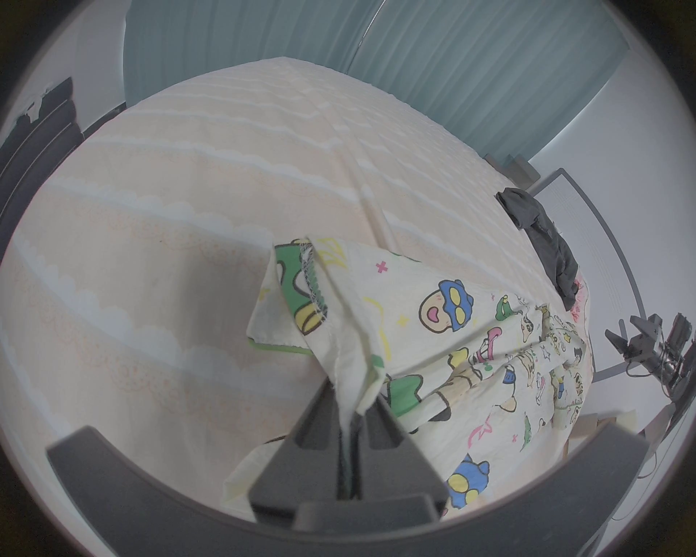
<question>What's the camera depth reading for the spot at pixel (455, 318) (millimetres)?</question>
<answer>Approx. 121 mm</answer>
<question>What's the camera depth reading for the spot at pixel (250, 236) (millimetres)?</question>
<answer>Approx. 108 mm</answer>
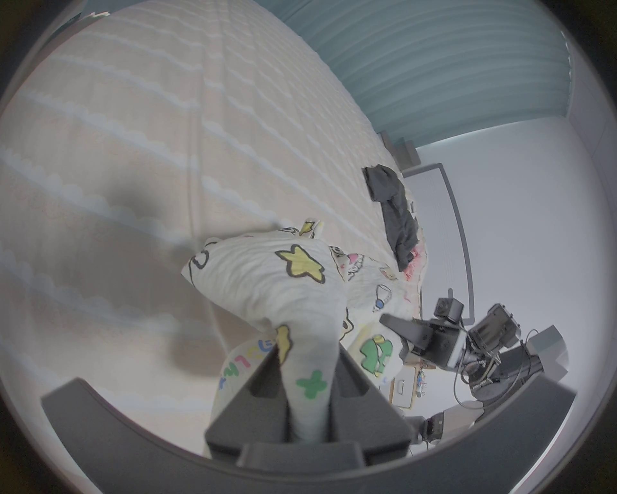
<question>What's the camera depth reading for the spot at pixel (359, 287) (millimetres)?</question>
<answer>Approx. 176 mm</answer>
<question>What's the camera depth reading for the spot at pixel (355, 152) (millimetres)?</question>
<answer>Approx. 556 mm</answer>
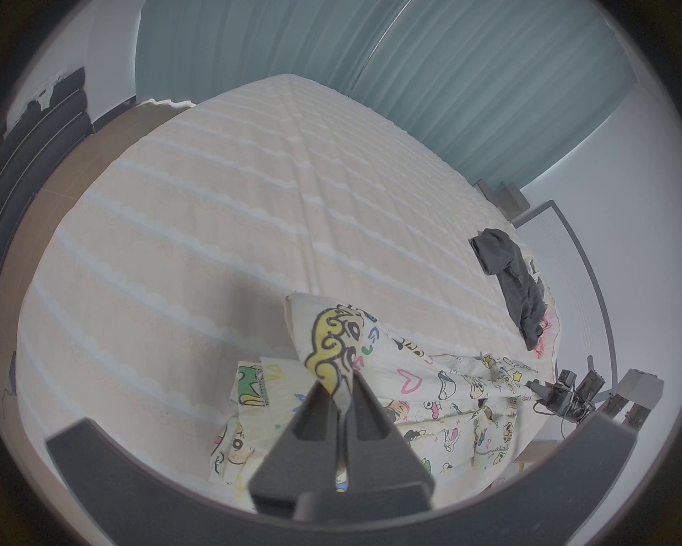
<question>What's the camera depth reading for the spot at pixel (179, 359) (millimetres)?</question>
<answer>Approx. 127 mm</answer>
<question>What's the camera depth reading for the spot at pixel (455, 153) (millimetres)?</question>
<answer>Approx. 1104 mm</answer>
